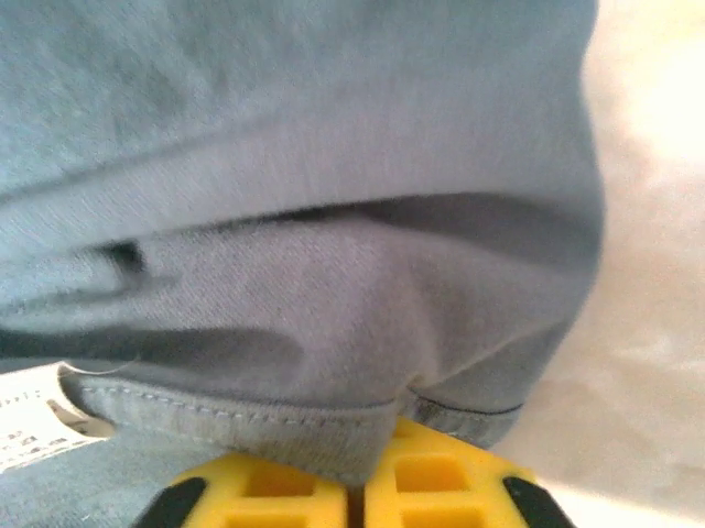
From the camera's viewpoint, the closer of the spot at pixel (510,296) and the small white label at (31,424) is the small white label at (31,424).
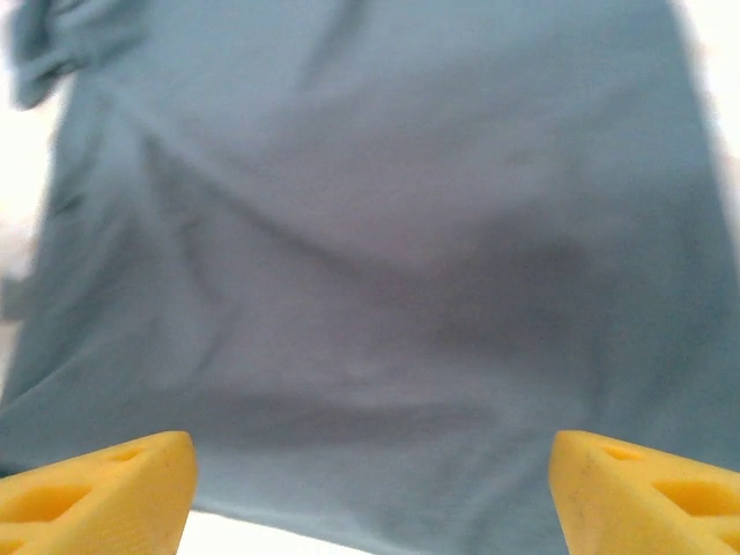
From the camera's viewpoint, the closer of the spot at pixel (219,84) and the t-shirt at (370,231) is the t-shirt at (370,231).
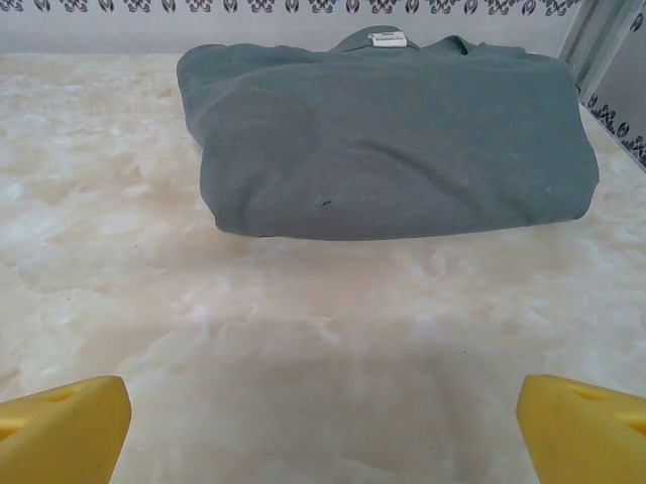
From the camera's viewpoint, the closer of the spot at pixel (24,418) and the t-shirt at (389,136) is the spot at pixel (24,418).
